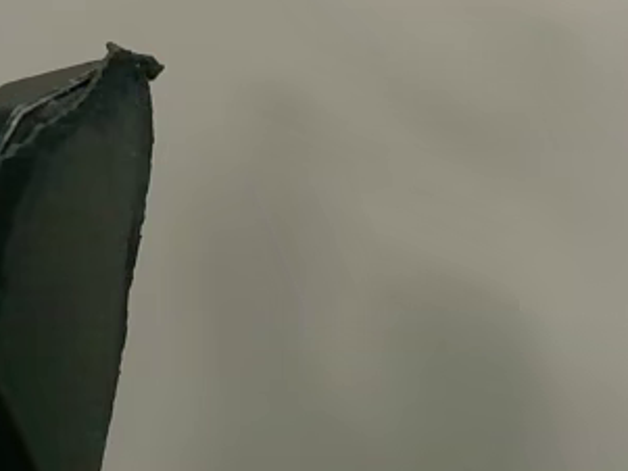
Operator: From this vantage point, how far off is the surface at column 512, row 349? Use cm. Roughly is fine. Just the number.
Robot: 12
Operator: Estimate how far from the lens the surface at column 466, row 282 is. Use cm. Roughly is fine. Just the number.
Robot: 13
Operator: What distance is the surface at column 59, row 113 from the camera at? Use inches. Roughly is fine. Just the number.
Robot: 3
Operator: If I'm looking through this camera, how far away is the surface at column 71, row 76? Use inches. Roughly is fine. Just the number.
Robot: 3
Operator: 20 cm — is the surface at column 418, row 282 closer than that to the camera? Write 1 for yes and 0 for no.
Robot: 1
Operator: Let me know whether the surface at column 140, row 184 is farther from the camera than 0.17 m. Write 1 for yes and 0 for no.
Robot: 0
